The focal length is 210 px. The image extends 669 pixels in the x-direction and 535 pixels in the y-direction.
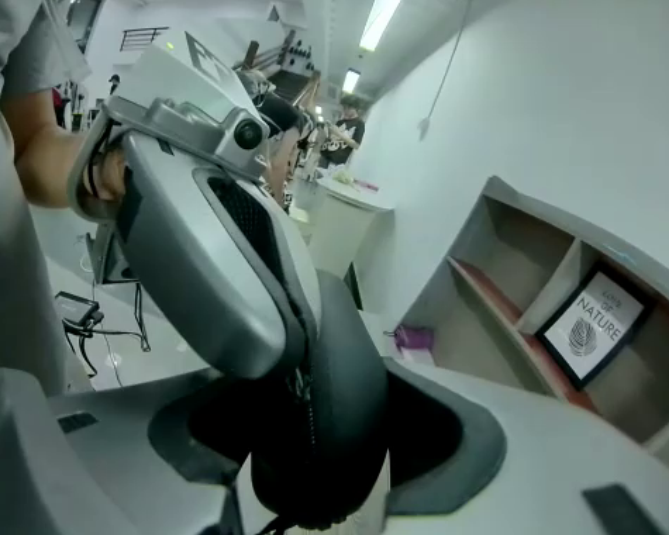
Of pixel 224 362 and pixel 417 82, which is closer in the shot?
pixel 224 362

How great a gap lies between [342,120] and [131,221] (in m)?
2.800

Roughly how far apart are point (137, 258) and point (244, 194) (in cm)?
6.7

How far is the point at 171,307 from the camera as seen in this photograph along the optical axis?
6.2 centimetres

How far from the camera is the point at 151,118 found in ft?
0.254

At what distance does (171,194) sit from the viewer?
0.063m

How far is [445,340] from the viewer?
67.4 centimetres

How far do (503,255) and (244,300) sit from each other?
2.312 feet

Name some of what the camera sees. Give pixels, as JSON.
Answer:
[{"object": "black oval zip-up glasses case", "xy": [335, 362]}]

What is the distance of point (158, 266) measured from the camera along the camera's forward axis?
61mm

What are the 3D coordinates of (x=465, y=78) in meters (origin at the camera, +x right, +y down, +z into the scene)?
(0.773, -1.071, 0.862)

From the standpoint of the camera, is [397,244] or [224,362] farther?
[397,244]

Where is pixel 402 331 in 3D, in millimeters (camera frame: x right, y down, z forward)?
(238, 226, 724)

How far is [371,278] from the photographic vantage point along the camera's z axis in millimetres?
1515

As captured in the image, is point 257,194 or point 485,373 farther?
point 485,373

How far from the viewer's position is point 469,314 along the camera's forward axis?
1.993ft

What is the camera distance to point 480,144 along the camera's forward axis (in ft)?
2.352

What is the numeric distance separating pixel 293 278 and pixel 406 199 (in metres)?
1.398
